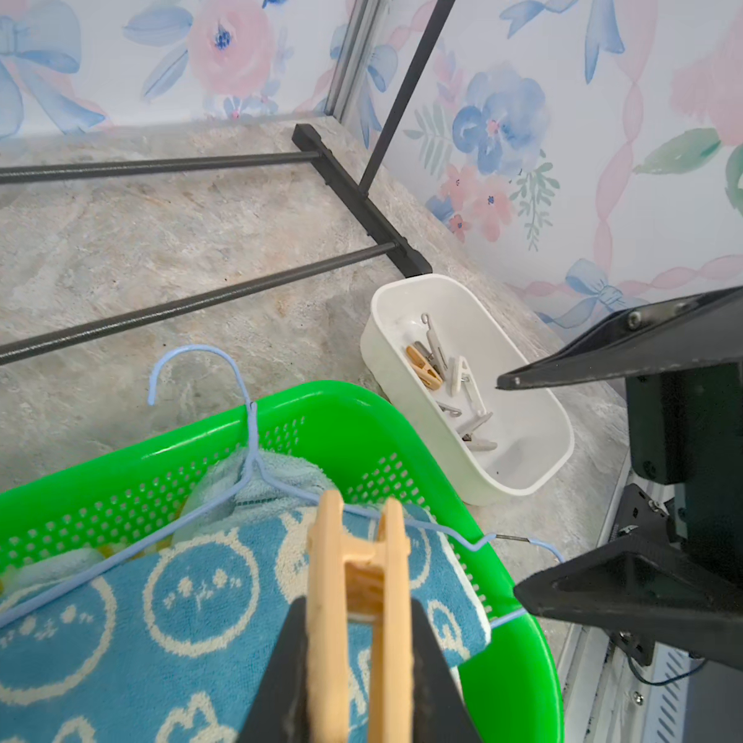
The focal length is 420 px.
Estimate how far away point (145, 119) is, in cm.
54.3
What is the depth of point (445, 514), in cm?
29.4
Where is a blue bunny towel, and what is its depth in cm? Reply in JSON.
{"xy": [140, 659], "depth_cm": 17.5}
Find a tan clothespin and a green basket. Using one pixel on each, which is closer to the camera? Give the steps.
Tan clothespin: at (359, 574), depth ≈ 8.7 cm
Green basket: at (325, 421), depth ≈ 31.4 cm
Compare the depths: 8.7 < 31.4
Closer to the camera: tan clothespin
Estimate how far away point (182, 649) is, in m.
0.180
